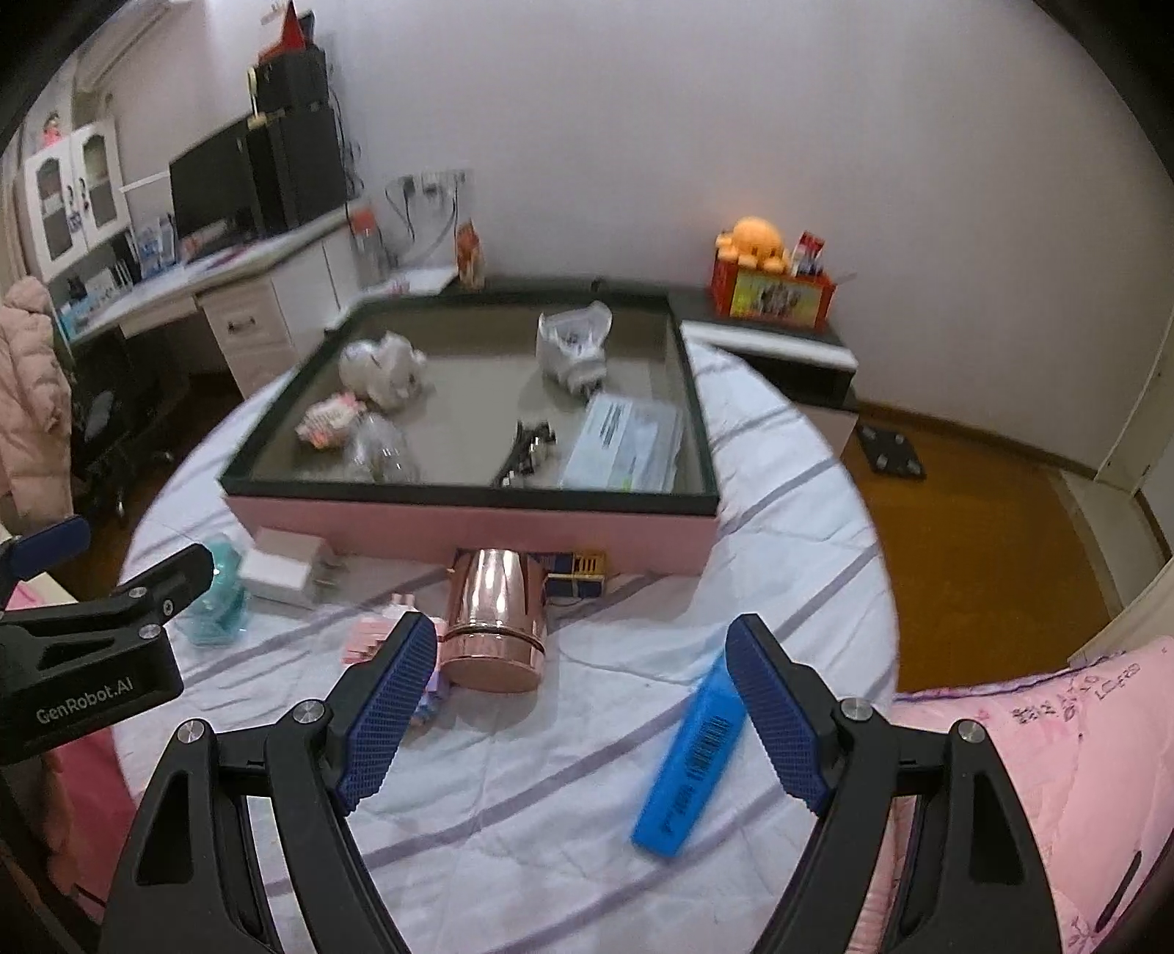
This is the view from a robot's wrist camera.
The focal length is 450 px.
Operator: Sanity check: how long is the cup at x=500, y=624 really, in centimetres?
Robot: 6.4 cm
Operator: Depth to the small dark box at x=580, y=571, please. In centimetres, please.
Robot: 21.7 cm
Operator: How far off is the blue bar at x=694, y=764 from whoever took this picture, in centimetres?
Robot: 15.7 cm
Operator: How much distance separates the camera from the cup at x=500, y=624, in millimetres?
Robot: 175 mm
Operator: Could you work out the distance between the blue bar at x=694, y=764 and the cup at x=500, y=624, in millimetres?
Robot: 98 mm
